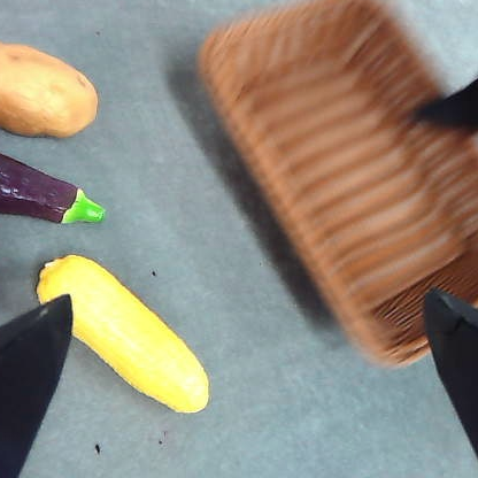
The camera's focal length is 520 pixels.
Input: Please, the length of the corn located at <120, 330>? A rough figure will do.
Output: Maybe 136 millimeters.
